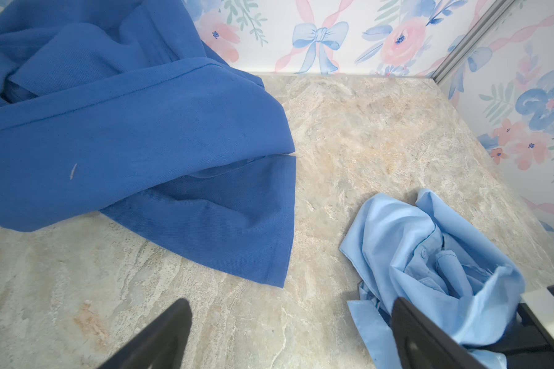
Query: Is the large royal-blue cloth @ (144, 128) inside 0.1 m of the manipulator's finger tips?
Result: Nope.
